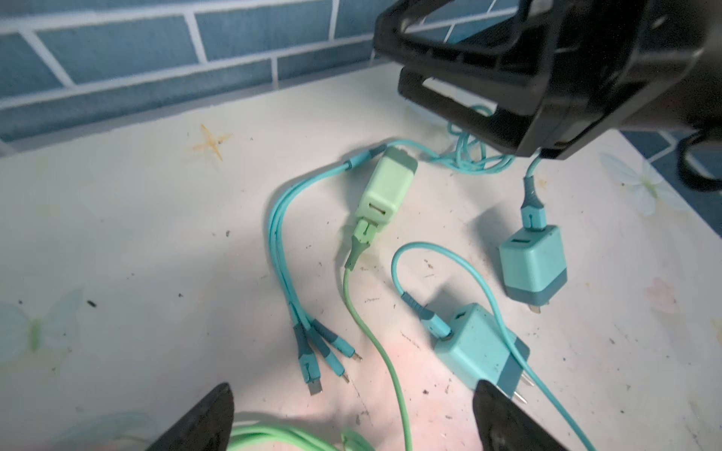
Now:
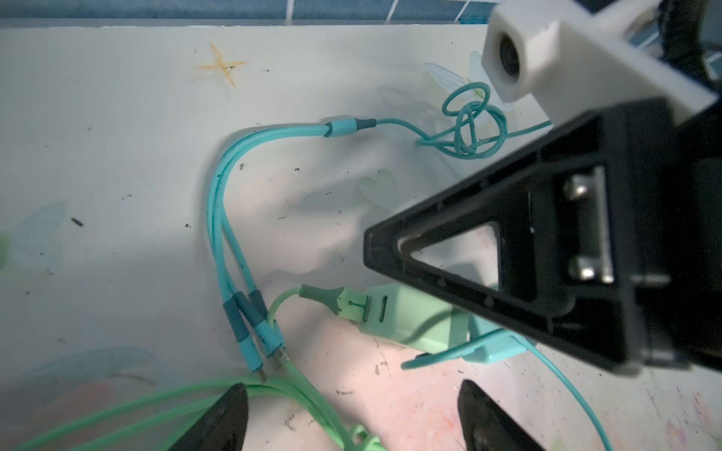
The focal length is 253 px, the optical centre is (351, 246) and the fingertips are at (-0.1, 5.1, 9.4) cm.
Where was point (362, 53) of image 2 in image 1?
[343, 102]
